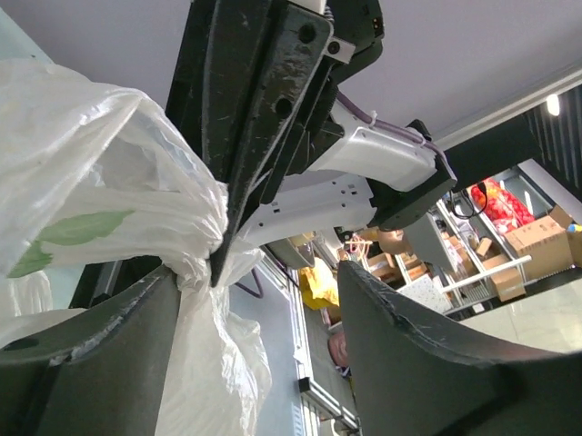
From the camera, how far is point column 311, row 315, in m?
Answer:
It's roughly 3.53 metres from the lens.
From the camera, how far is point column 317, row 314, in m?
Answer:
It's roughly 3.78 metres from the lens.
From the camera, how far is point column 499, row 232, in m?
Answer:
It's roughly 4.12 metres from the lens.
